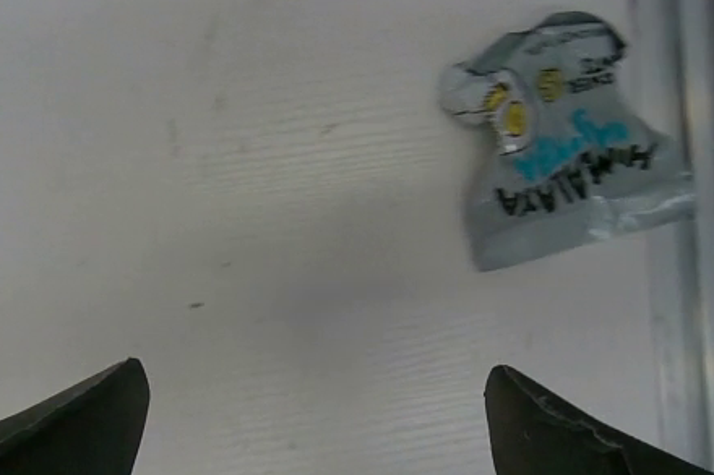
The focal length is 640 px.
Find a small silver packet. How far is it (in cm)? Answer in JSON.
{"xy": [560, 138], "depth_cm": 23.2}
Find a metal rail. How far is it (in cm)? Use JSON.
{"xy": [706, 268], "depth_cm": 26.9}
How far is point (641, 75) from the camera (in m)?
0.251
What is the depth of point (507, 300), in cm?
26.7
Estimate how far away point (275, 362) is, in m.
0.273
